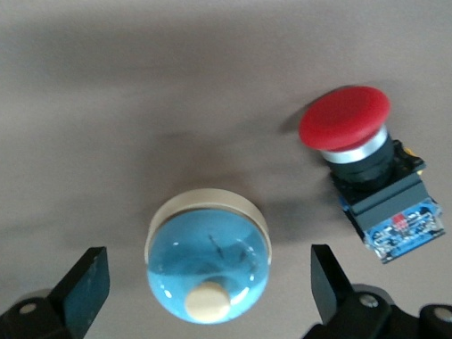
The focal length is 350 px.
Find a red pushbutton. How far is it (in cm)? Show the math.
Position in the image: (348, 116)
Edge pixels: (301, 119), (385, 119)
Size in the image = 385 - 301 = 84 px
Physical size ≈ 3.5 cm
Distance from the camera = focal length · physical size / size in the image = 350 · 3.5 / 84 = 14.6 cm
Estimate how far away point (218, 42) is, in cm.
14.8
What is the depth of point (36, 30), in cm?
14.2
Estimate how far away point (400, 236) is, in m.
0.155
